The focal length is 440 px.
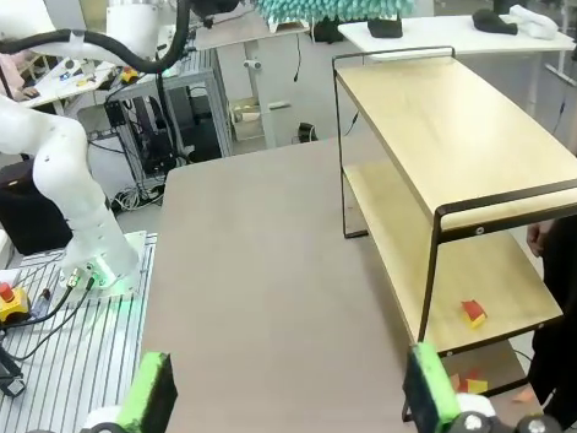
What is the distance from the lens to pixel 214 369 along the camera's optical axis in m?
0.661

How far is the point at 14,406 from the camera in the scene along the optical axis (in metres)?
0.762

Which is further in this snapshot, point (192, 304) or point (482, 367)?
point (192, 304)

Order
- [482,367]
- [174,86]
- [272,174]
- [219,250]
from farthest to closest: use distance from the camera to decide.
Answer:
[174,86], [272,174], [219,250], [482,367]

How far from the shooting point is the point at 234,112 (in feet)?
10.784

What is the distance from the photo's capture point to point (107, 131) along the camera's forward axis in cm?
240.1

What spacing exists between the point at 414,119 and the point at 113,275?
0.814m

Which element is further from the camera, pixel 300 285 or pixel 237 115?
pixel 237 115

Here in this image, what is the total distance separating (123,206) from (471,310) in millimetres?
2388

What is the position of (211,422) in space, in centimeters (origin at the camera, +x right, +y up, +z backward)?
(-10.9, -29.9, -58.7)

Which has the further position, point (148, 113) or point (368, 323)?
point (148, 113)

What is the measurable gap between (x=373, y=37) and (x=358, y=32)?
12.6 cm

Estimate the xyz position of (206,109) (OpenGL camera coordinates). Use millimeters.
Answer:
(-577, 758, -3037)

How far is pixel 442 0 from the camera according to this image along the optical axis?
513.9 cm

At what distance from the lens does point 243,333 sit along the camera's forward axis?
28.03 inches

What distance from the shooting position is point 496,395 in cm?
55.3

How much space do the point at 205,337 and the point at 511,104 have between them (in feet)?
1.927

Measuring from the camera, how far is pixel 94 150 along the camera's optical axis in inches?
94.95

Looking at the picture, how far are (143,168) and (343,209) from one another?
1.894 meters

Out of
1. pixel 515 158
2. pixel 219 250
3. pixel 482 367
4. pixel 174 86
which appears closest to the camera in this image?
pixel 515 158

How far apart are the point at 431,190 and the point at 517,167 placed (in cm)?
10.6

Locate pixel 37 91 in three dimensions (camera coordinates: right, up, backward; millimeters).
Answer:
(-1493, 760, -2277)

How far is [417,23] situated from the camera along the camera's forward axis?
204.3cm
